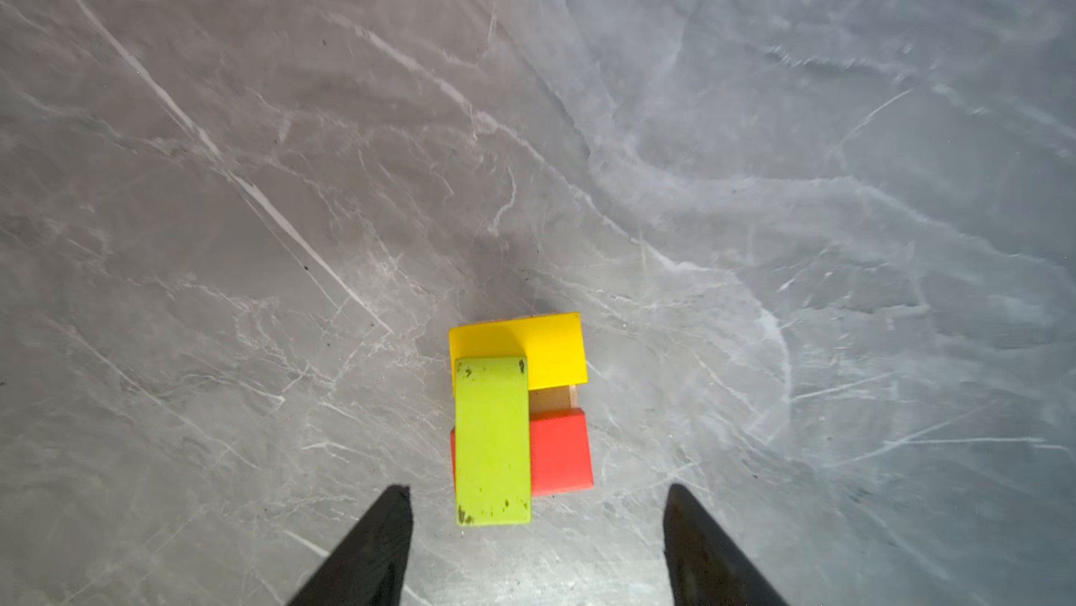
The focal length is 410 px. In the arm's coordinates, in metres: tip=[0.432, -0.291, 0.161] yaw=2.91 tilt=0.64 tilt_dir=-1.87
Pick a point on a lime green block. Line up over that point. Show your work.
Lime green block: at (493, 443)
Spot straight below the gripper: (524, 446)
Offset right in the picture: about -0.013 m
Offset up in the picture: about 0.001 m
Picture right, in the arm's axes = (cos(yaw), sin(yaw)) = (cos(2.91), sin(2.91)) = (-0.973, 0.230)
Picture up, in the arm's axes = (-sin(yaw), cos(yaw)) = (-0.230, -0.973)
Move = offset right * picture right + offset up * picture up = -0.013 * (-0.973, 0.230) + 0.001 * (-0.230, -0.973) = (0.012, -0.004) m
Goal = tip + move = (0.432, -0.291) + (0.012, -0.004) = (0.444, -0.295) m
Length of the move = sqrt(0.012^2 + (-0.004)^2) = 0.013 m
Already lined up (within 0.02 m)? 0.013 < 0.02, so yes
